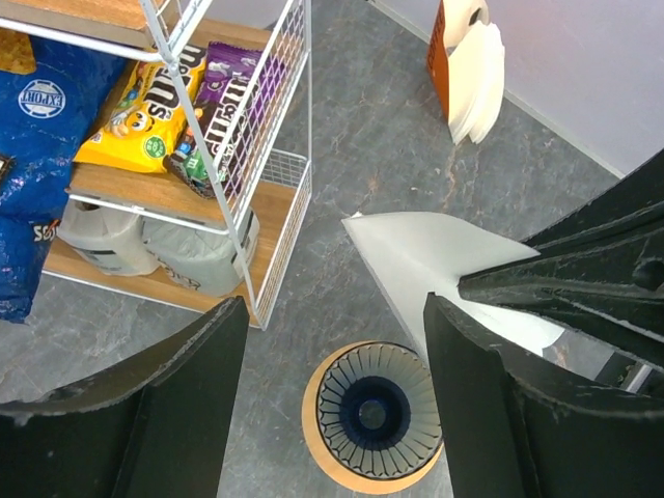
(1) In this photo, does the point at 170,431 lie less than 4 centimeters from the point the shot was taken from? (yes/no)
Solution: No.
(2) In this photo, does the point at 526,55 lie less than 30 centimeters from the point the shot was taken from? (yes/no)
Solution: No.
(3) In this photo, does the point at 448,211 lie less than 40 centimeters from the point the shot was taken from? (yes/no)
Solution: No.
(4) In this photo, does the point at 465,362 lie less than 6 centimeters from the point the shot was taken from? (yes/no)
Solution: No.
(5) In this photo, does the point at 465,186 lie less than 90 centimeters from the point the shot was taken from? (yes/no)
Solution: Yes.
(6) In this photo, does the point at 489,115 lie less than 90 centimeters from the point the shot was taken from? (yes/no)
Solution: Yes.
